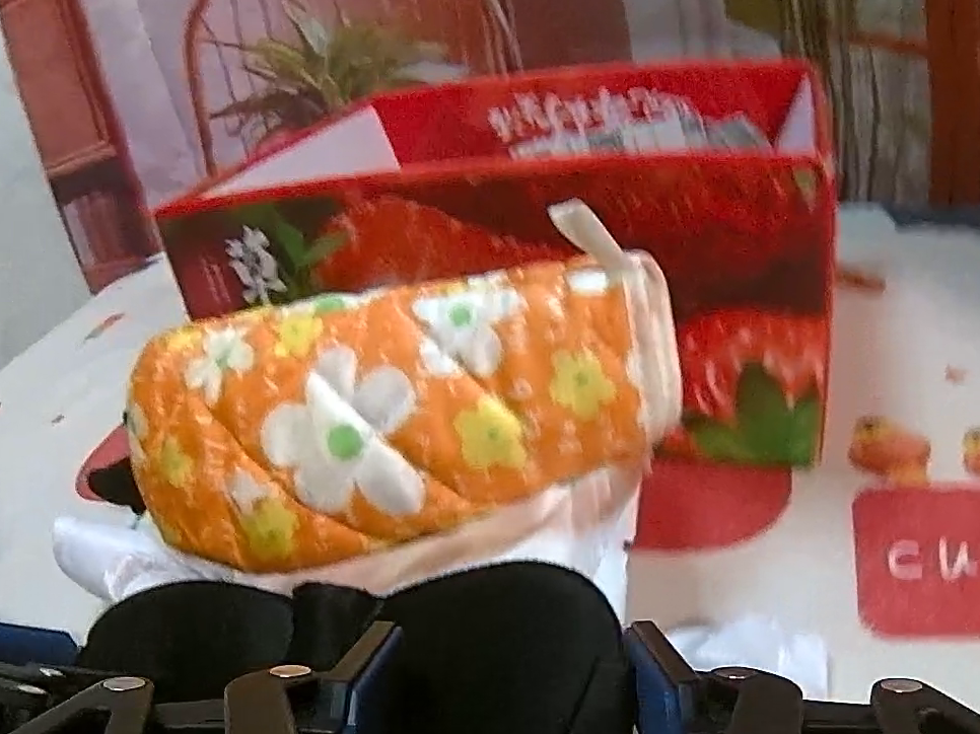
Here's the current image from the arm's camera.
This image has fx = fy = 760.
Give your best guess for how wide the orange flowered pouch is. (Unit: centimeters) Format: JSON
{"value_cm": 7.9}
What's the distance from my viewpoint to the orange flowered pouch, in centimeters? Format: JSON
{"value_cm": 23.4}
